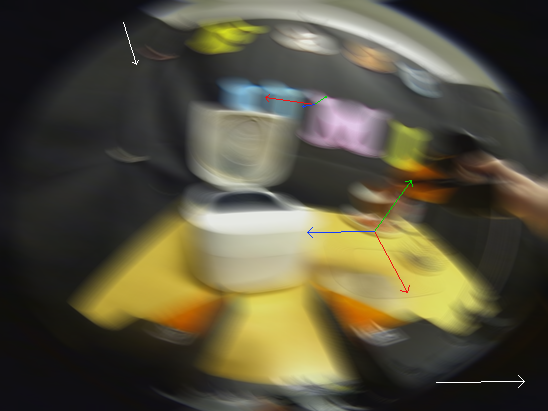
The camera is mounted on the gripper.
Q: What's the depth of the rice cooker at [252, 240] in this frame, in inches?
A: 11.2 inches.
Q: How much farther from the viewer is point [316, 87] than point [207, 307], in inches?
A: 23.2 inches.
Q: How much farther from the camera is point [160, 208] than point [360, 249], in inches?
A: 12.7 inches.
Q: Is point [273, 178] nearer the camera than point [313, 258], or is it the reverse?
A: Point [313, 258].
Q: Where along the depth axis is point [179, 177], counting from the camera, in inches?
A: 33.8 inches.
